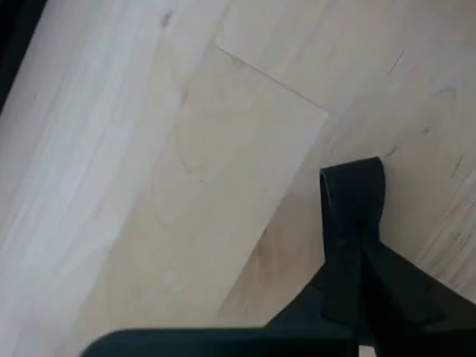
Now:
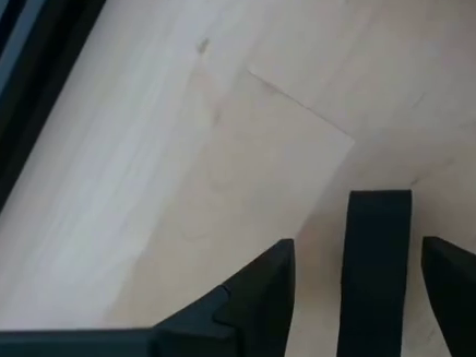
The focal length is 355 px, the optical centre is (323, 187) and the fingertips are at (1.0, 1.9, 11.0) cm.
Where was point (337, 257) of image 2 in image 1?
[316, 236]
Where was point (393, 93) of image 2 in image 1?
[366, 62]
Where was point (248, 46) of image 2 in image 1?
[214, 18]
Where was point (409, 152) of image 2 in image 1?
[384, 122]
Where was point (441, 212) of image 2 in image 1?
[418, 183]
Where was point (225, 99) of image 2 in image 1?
[193, 76]
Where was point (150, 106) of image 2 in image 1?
[114, 86]
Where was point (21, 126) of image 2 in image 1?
out of view
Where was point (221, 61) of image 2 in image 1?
[186, 35]
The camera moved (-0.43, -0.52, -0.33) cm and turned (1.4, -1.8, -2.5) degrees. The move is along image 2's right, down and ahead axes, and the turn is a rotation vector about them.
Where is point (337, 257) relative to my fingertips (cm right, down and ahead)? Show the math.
Same point in image 1: (316, 236)
Lens distortion: small
With the camera's turn undone = (316, 236) rotated by (-1.4, 1.8, 2.5) degrees = (325, 245)
Disparity in x = 325 - 337 = -12 px
Pixels from centre = 325 - 323 = 2 px
Depth = (focal length * move right - pixels from centre * move ahead) / disparity = (355 * (-0.43) - 2 * (-0.33)) / (-12) = (-152.65 - (-0.66)) / (-12) = -151.99 / (-12) = 12.7 cm
Right of the camera = (x - centre x) * depth / focal length = (337 - 323) * 12.7 / 355 = 0.5 cm
Down from the camera = (y - centre y) * depth / focal length = (257 - 187) * 12.7 / 355 = 2.5 cm
Offset = (right, down, depth) - fingertips = (0.5, 2.5, 12.7) - (1.0, 1.9, 11.0) = (-0.5, 0.6, 1.7) cm
Would the fingertips close on that exact spot? maybe
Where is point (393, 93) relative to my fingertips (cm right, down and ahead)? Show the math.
Same point in image 1: (366, 62)
Lens distortion: small
With the camera's turn undone = (366, 62) rotated by (-1.4, 1.8, 2.5) degrees = (382, 73)
Disparity in y = 73 - 93 = -20 px
Pixels from centre = 73 - 187 = -114 px
Depth = (focal length * move down - pixels from centre * move ahead) / disparity = (355 * (-0.52) - (-114) * (-0.33)) / (-20) = (-184.6 - 37.62) / (-20) = -222.22 / (-20) = 11.1 cm
Right of the camera = (x - centre x) * depth / focal length = (393 - 323) * 11.1 / 355 = 2.2 cm
Down from the camera = (y - centre y) * depth / focal length = (93 - 187) * 11.1 / 355 = -2.9 cm
Offset = (right, down, depth) - fingertips = (2.2, -2.9, 11.1) - (1.0, 1.9, 11.0) = (1.2, -4.8, 0.1) cm
Would the fingertips close on that exact spot? no
